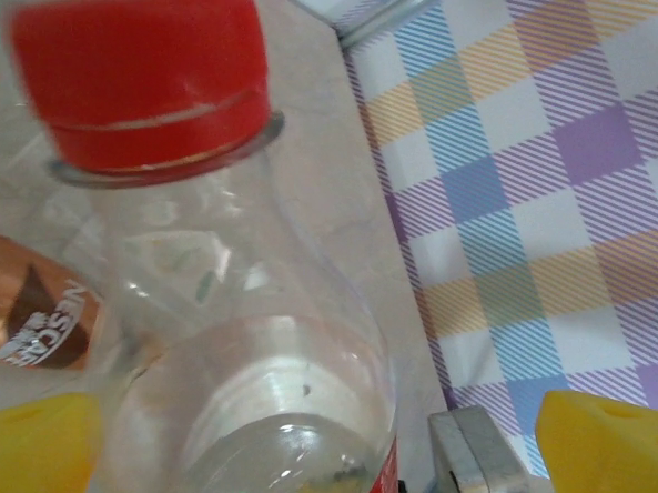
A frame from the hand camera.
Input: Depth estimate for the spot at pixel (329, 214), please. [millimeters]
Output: 560
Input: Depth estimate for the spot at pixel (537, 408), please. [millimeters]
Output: 677
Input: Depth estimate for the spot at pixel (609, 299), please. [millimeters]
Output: 618
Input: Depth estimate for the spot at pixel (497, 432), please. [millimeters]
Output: 167
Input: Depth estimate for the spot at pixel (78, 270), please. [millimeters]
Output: 283
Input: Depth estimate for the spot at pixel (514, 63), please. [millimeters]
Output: 664
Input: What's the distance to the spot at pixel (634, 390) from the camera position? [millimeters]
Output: 609
